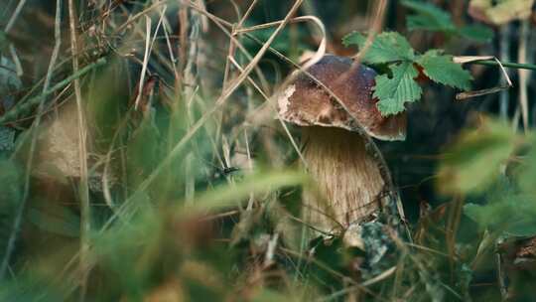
measured depth of the green serrated leaf near [382, 47] ... 56 cm
the mushroom near [339, 142] z-depth ... 56 cm
lens-to-pixel [214, 257] distance ... 43 cm
the mushroom stem near [339, 179] or pixel [374, 242] farther away ... the mushroom stem near [339, 179]
farther from camera (the brown mushroom cap near [348, 92] vs pixel [430, 105]) ... pixel [430, 105]
